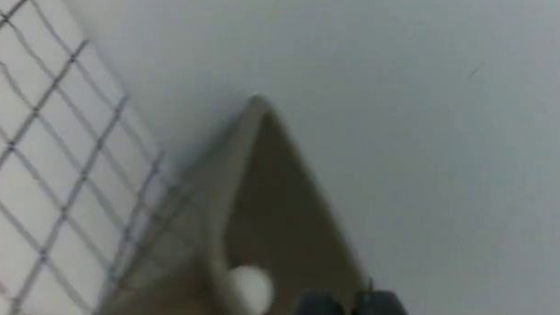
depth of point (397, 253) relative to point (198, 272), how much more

Roughly 220 millimeters.

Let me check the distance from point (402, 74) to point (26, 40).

Roughly 242 millimeters.

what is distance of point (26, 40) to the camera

Roughly 500 millimeters.

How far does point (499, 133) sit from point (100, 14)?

Roughly 288 millimeters.

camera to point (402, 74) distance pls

Roughly 564 millimeters.

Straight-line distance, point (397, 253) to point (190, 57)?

Roughly 217 millimeters.

